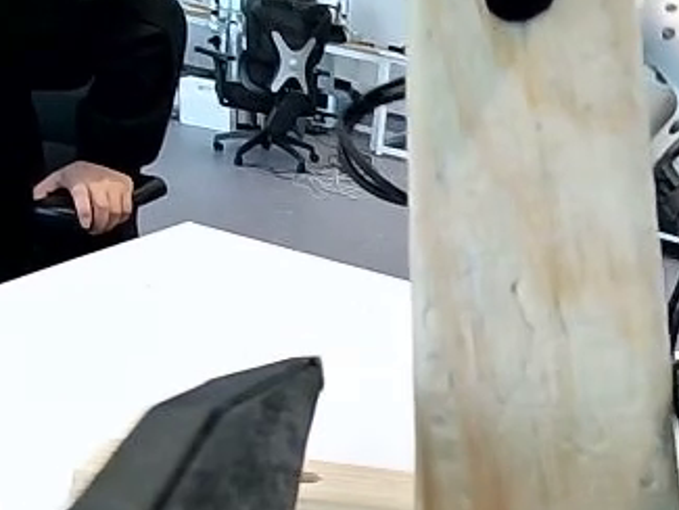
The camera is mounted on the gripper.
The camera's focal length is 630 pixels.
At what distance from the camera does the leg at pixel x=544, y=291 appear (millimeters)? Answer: 83
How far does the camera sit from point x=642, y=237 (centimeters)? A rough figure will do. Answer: 8
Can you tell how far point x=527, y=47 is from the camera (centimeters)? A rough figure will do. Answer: 9
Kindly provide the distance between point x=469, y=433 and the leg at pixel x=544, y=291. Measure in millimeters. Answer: 22
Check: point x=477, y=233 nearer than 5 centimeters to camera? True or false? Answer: false
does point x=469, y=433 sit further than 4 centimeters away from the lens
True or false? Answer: true
